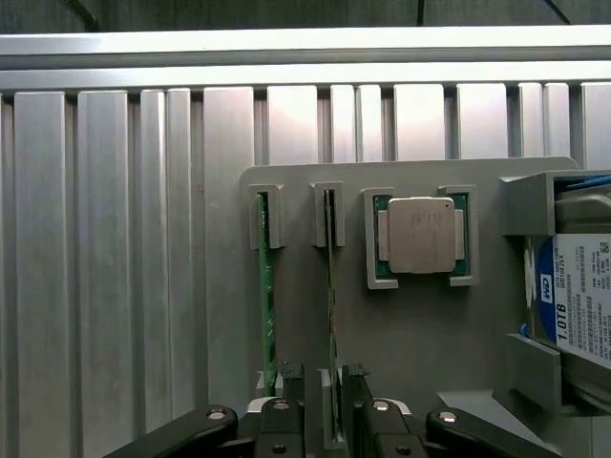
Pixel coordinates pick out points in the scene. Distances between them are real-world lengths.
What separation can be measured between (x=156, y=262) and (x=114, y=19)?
1.169 m

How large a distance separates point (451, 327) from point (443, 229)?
0.203 feet

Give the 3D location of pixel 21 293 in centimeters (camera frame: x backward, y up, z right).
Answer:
(-23.2, -3.7, -17.7)

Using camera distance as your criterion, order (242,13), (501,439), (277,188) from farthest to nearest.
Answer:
1. (242,13)
2. (277,188)
3. (501,439)

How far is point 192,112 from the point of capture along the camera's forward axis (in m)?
0.238

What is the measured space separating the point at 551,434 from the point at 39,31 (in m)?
1.448

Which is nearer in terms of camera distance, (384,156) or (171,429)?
(171,429)

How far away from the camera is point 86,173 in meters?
0.234

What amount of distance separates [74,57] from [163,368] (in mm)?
204

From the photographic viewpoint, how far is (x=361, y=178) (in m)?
0.228

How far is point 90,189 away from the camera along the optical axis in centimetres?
23.3

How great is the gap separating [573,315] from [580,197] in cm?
5.8

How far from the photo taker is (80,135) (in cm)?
23.4

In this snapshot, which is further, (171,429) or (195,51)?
(195,51)

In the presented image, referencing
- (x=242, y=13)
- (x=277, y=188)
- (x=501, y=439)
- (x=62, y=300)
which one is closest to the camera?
(x=501, y=439)

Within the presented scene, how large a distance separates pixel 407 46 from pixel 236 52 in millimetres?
108

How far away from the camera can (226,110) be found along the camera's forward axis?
23.5 centimetres

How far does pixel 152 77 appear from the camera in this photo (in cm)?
23.5

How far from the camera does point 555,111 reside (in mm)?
236

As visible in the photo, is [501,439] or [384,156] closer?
[501,439]

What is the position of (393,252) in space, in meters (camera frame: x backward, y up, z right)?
(-0.213, -0.011, 0.050)

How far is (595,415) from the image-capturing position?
18.6 cm

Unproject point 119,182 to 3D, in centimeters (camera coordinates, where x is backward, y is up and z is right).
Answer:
(-23.4, 3.2, -11.6)
